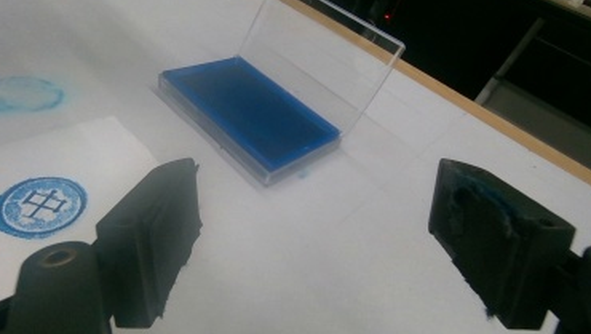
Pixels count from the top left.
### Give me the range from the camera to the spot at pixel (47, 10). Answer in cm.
Roughly 33.3 cm.

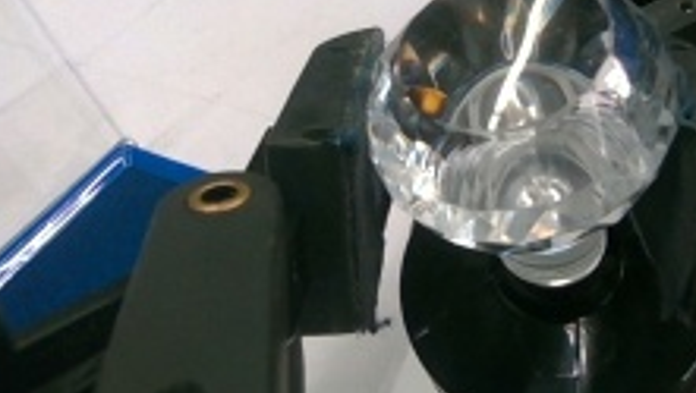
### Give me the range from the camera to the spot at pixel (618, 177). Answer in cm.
Roughly 7.1 cm.

